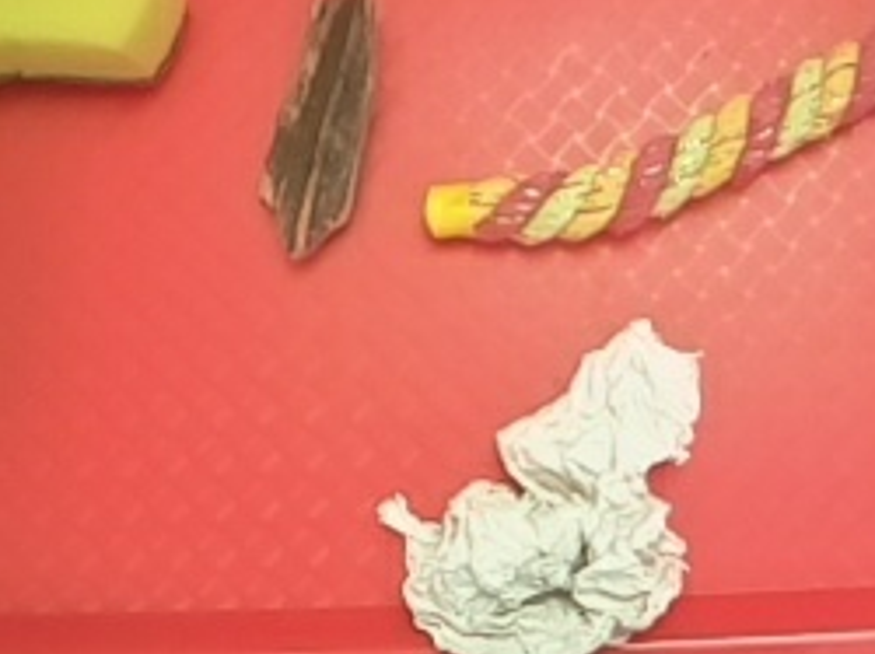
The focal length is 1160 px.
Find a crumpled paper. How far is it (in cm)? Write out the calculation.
Location: (551, 519)
Edges: (425, 632), (696, 434)
Size in the image = √((696 − 425)² + (632 − 434)²) = 336 px
Physical size ≈ 8.0 cm
Depth = focal length × physical size ÷ size in the image = 1160 × 8.0 ÷ 336 = 27.6 cm
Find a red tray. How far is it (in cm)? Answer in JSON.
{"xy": [180, 533], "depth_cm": 29.0}
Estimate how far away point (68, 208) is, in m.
0.30
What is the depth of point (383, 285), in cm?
29.5
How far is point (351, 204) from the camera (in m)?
0.29
